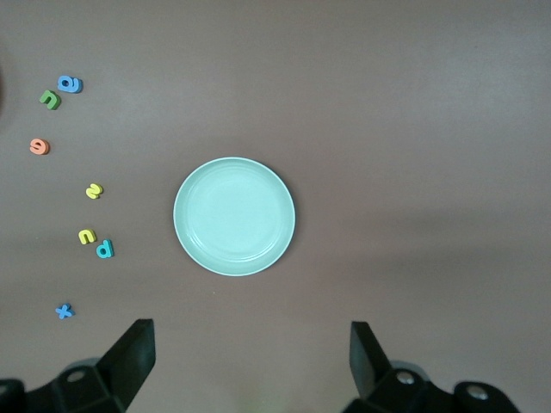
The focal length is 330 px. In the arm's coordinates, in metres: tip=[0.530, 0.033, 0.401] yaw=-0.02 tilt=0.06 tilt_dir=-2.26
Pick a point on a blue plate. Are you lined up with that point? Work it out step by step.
Blue plate: at (234, 208)
Spot straight below the gripper: (277, 205)
Offset right in the picture: about -0.071 m
Offset up in the picture: about -0.004 m
Picture right, in the arm's axes = (cos(yaw), sin(yaw)) = (cos(-0.02), sin(-0.02)) = (1.000, -0.020)
Picture up, in the arm's axes = (-sin(yaw), cos(yaw)) = (0.020, 1.000)
Move = offset right * picture right + offset up * picture up = -0.071 * (1.000, -0.020) + (-0.004) * (0.020, 1.000) = (-0.071, -0.003) m
Goal = tip + move = (0.530, 0.033) + (-0.071, -0.003) = (0.459, 0.030) m
Length of the move = sqrt((-0.071)^2 + (-0.003)^2) = 0.071 m
Lined up (within 0.02 m)? 0.071 >= 0.02, so no
